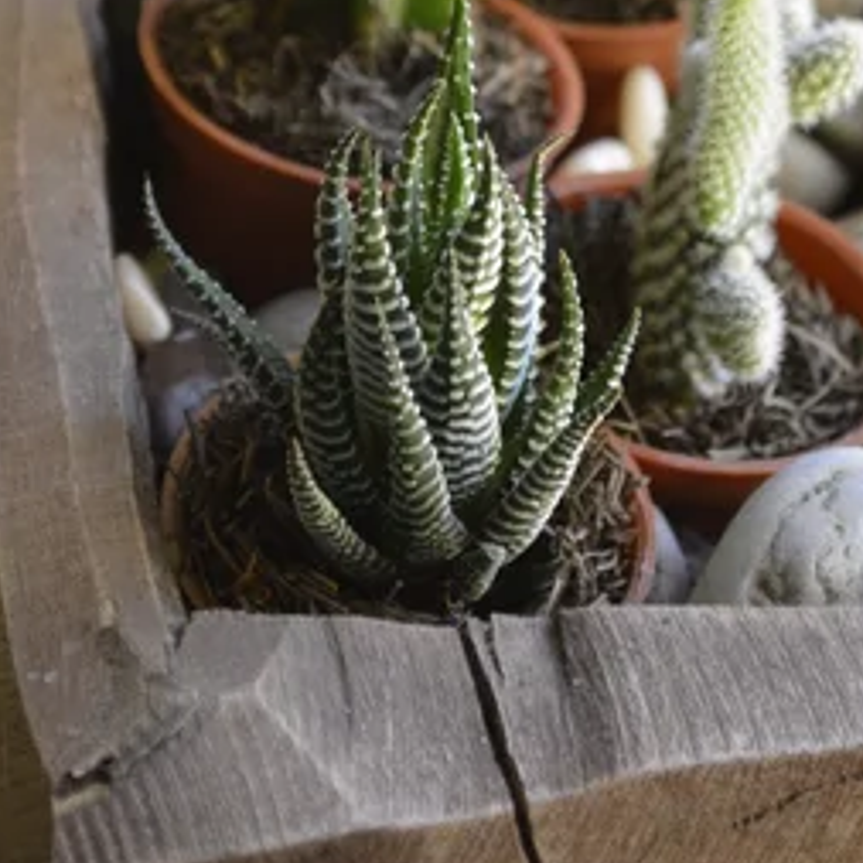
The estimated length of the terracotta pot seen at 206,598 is 6.4cm.
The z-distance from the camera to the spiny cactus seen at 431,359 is 48.0cm.
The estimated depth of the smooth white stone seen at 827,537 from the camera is 50.9cm.
